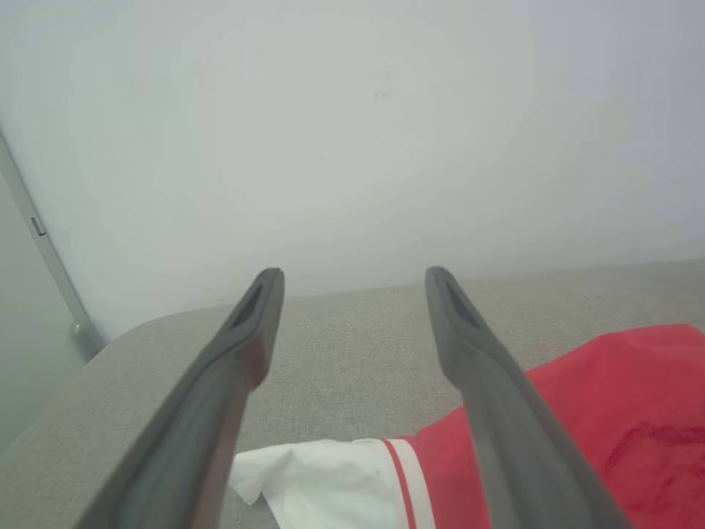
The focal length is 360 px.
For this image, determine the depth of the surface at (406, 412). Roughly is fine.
29 centimeters
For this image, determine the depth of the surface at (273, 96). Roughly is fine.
57 centimeters
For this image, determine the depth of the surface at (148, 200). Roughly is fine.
65 centimeters
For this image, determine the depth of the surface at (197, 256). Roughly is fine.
69 centimeters
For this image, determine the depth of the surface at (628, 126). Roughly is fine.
56 centimeters
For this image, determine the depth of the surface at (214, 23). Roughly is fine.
53 centimeters
